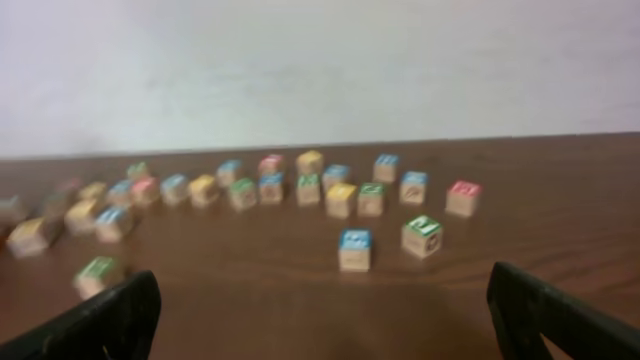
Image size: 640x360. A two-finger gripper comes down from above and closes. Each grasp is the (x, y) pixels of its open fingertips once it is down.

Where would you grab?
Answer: [[434, 196], [493, 213]]

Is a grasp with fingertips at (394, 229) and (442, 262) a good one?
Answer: Yes

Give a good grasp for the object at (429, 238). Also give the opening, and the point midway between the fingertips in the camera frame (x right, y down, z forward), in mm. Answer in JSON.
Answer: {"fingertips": [[386, 235], [459, 250]], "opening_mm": 78, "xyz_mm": [115, 70, 356]}

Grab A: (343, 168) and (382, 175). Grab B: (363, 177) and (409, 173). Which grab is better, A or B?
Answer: B

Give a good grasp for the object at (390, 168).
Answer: [[367, 174], [404, 174]]

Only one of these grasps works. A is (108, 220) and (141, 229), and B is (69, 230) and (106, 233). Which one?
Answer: A

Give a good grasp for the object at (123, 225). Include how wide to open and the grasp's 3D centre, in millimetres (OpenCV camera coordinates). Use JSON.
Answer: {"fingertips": [[90, 238], [144, 224]], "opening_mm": 68, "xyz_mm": [-271, 72, 439]}

